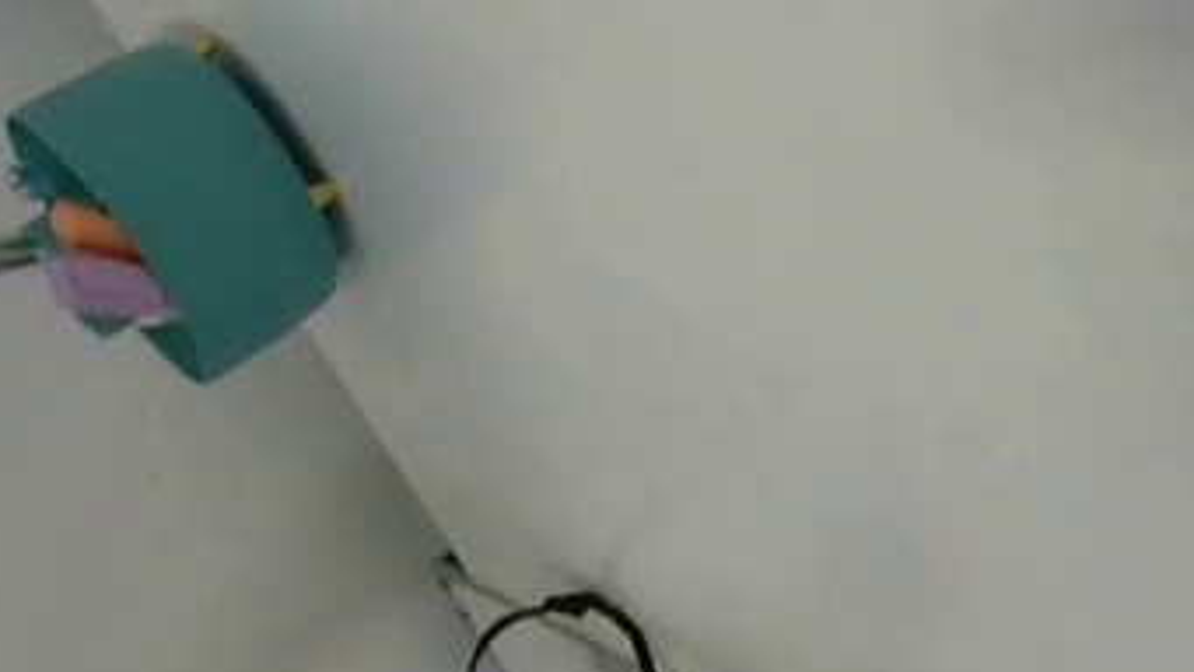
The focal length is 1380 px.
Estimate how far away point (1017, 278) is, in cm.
33.4
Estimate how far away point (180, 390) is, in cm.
90.0
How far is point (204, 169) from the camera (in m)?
0.61
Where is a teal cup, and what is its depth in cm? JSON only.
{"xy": [152, 141], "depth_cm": 59.8}
